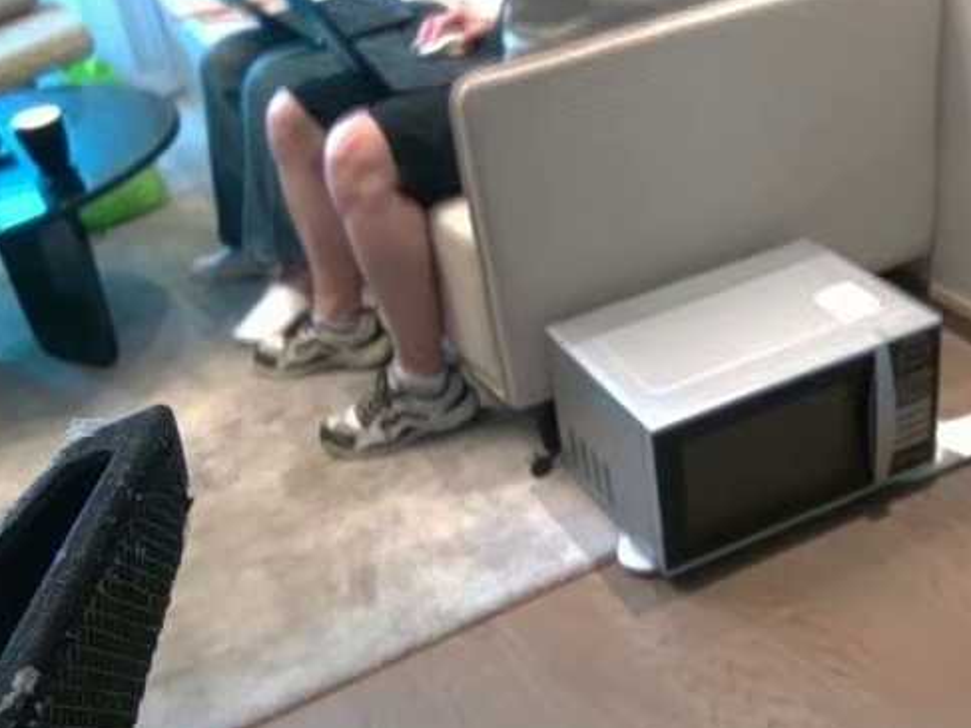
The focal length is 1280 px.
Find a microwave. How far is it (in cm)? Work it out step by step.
Position in the image: (742, 381)
Opposite edges: (567, 466), (939, 334)
Size in pixels = sqrt((939 - 567)^2 + (466 - 334)^2) = 395 px
True size: about 56.9 cm
Depth = focal length * true size / size in pixels = 1280 * 56.9 / 395 = 184.4 cm
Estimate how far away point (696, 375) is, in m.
1.74
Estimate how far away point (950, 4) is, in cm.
202.9
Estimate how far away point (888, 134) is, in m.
2.11
